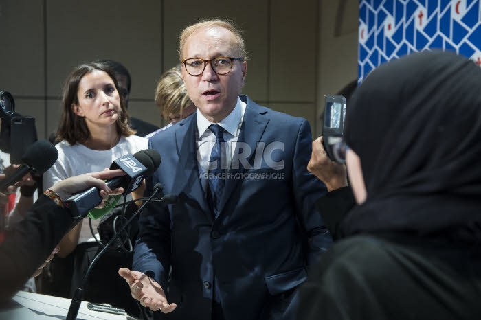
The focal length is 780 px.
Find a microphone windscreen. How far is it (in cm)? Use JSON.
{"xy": [40, 156], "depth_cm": 151.3}
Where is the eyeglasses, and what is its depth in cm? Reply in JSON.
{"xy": [214, 64], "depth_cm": 180.4}
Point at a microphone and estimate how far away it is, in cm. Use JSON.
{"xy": [126, 181], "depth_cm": 153.8}
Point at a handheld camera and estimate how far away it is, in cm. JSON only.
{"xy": [333, 125], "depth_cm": 163.2}
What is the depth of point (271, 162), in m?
1.749
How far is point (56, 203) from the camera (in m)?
1.409
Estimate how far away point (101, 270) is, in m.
2.283
